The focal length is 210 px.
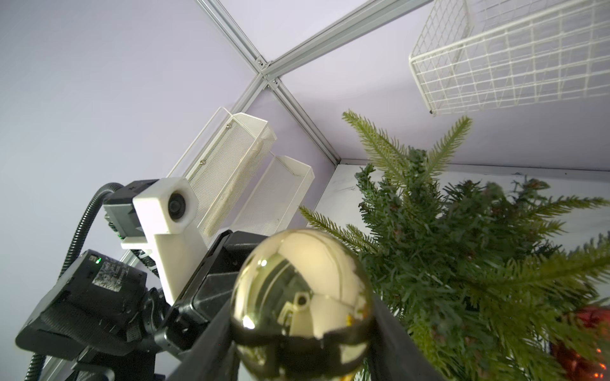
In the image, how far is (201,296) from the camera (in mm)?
144

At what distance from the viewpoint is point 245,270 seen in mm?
77

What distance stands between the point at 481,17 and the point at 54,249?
2.670ft

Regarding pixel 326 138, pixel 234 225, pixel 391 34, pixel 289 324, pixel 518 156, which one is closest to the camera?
pixel 289 324

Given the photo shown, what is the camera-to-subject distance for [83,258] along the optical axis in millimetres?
176

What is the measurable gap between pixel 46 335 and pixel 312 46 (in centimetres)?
54.1

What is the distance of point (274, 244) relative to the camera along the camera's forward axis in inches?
3.10

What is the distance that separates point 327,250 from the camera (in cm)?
7.7

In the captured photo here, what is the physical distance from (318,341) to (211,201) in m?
0.55

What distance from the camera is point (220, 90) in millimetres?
575

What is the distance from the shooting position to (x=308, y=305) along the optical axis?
65 millimetres

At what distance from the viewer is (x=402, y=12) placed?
31.7 centimetres

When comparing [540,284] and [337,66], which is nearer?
[540,284]

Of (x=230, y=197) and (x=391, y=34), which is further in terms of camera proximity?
(x=230, y=197)

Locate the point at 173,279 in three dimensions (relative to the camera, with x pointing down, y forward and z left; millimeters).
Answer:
(65, 160, 95)

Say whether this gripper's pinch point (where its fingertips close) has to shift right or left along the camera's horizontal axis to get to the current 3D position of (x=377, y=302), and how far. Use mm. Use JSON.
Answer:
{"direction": "right", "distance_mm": 26}

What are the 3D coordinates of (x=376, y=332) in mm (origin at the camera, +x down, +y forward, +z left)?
(44, 70, -24)

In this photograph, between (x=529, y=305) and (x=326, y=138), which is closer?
(x=529, y=305)

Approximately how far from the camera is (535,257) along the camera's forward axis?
5.33 inches

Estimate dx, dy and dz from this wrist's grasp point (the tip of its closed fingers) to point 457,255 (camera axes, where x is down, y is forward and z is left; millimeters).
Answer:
(-8, 45, -102)

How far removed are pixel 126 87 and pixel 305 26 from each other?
40.5 centimetres

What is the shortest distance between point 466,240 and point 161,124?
59.6cm

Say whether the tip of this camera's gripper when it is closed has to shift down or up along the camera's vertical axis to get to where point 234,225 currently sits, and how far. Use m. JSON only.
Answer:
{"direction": "down", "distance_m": 0.053}

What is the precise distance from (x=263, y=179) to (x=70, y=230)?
1.409 ft

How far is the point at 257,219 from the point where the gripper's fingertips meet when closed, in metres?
0.57

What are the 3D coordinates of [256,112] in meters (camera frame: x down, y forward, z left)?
(-0.208, 0.643, 0.133)

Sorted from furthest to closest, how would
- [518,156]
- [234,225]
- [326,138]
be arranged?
1. [326,138]
2. [234,225]
3. [518,156]
